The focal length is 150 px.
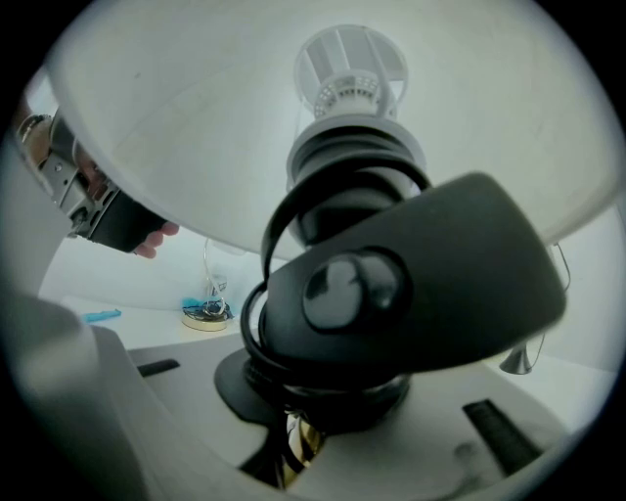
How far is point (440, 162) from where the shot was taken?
1.333 feet

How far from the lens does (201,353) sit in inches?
9.59

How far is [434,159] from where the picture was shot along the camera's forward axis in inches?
16.31

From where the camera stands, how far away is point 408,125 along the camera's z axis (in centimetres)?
45.6

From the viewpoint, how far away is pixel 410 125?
1.487 ft

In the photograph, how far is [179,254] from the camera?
0.425 meters

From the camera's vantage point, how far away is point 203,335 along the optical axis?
0.310 metres

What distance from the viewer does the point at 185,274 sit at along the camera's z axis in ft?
1.456
